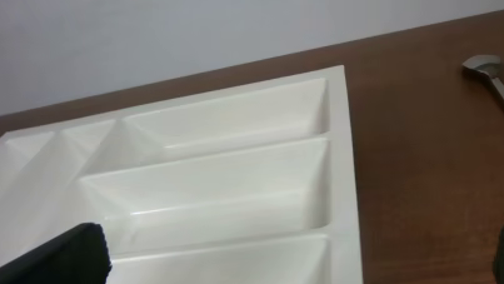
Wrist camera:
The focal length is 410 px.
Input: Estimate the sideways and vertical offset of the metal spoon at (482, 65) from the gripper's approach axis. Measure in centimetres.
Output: 20 cm right and 8 cm down
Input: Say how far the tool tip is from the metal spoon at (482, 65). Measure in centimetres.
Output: roughly 41 cm
